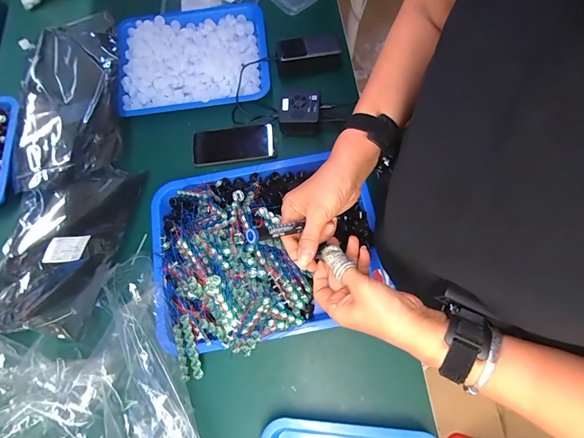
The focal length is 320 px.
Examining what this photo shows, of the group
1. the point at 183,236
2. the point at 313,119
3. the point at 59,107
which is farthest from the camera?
the point at 59,107

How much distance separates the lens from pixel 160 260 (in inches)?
20.93

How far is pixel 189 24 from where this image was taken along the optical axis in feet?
2.324

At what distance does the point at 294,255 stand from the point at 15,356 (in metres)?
0.523

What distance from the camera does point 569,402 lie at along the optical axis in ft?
0.774

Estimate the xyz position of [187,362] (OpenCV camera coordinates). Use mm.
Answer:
(-159, 218, 486)

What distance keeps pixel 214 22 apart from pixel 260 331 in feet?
2.156

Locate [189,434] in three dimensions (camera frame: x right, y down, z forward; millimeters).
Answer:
(-132, 279, 414)

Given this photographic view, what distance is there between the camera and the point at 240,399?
0.501 meters

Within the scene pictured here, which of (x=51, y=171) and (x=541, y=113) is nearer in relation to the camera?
(x=541, y=113)

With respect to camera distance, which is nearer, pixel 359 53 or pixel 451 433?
pixel 451 433

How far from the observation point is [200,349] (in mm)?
497

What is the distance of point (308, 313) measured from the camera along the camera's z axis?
518mm

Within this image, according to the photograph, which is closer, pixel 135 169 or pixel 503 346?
pixel 503 346

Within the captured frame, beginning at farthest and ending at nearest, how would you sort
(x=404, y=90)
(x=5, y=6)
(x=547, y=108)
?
(x=5, y=6)
(x=404, y=90)
(x=547, y=108)

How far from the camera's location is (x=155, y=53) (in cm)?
66.8

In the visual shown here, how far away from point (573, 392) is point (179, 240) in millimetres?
485

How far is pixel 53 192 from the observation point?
0.621m

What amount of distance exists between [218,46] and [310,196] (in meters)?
0.501

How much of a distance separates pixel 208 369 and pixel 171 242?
21.0cm

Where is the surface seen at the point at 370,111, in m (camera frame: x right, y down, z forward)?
(0.091, -0.125, 0.371)

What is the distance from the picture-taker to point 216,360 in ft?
1.674

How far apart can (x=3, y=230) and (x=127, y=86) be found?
36.1 cm
